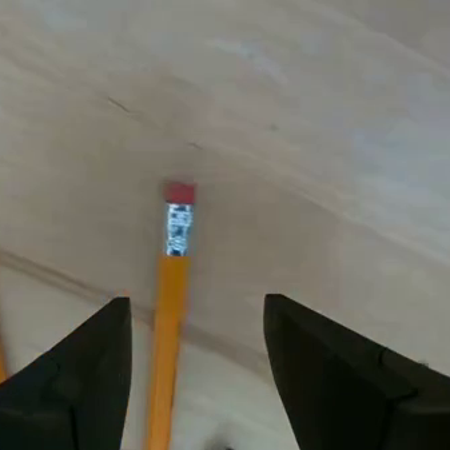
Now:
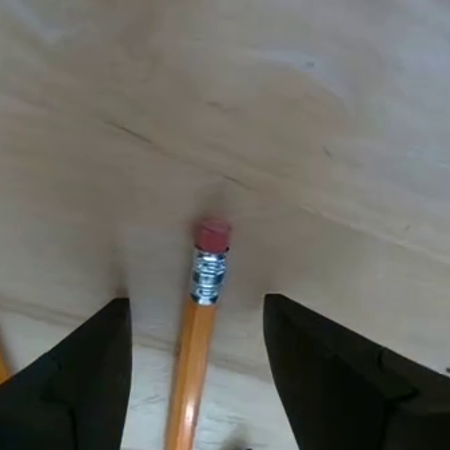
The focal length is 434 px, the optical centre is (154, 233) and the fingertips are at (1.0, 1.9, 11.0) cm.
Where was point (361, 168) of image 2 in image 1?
[303, 143]
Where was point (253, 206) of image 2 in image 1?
[214, 169]
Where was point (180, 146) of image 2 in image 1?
[154, 113]
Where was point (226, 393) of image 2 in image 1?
[201, 377]
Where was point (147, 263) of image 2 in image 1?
[124, 221]
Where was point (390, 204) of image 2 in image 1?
[332, 175]
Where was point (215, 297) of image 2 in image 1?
[184, 249]
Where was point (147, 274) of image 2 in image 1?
[125, 232]
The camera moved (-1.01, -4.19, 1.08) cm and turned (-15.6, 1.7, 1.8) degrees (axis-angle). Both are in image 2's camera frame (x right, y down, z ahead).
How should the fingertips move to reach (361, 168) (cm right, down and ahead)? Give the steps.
Match in image 1: (303, 143)
Lens distortion: small
Without the rotation = (303, 143) rotated by (15.6, -1.7, -1.8) degrees = (298, 5)
Shift in y = 5 - 168 = -163 px
Pixels from centre = 5 - 233 = -228 px
Depth = (focal length * move down - pixels from centre * move ahead) / shift = (434 * (-4.19) - (-228) * 1.08) / (-163) = (-1818.46 - (-246.24)) / (-163) = -1572.22 / (-163) = 9.6 cm
Right of the camera = (x - centre x) * depth / focal length = (361 - 154) * 9.6 / 434 = 4.6 cm
Down from the camera = (y - centre y) * depth / focal length = (168 - 233) * 9.6 / 434 = -1.4 cm
Offset = (right, down, depth) - fingertips = (4.6, -1.4, 9.6) - (1.0, 1.9, 11.0) = (3.6, -3.3, -1.4) cm
Between the fingers? no
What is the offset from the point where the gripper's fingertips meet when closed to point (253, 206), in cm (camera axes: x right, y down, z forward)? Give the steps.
Match in image 1: (214, 169)
Lens distortion: small
Without the rotation = (214, 169) rotated by (15.6, -1.7, -1.8) degrees = (201, 39)
Shift in y = 39 - 206 = -167 px
Pixels from centre = 39 - 233 = -194 px
Depth = (focal length * move down - pixels from centre * move ahead) / shift = (434 * (-4.19) - (-194) * 1.08) / (-167) = (-1818.46 - (-209.52)) / (-167) = -1608.94 / (-167) = 9.6 cm
Right of the camera = (x - centre x) * depth / focal length = (253 - 154) * 9.6 / 434 = 2.2 cm
Down from the camera = (y - centre y) * depth / focal length = (206 - 233) * 9.6 / 434 = -0.6 cm
Offset = (right, down, depth) - fingertips = (2.2, -0.6, 9.6) - (1.0, 1.9, 11.0) = (1.2, -2.5, -1.4) cm
Between the fingers? no
